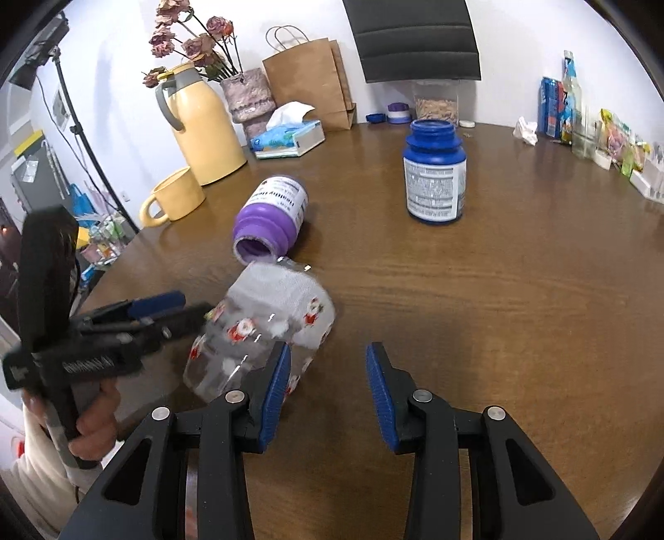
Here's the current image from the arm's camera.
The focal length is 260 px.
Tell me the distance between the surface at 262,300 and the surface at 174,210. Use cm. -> About 40.7 cm.
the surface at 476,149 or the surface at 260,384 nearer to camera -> The surface at 260,384.
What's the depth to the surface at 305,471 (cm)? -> About 12.1 cm.
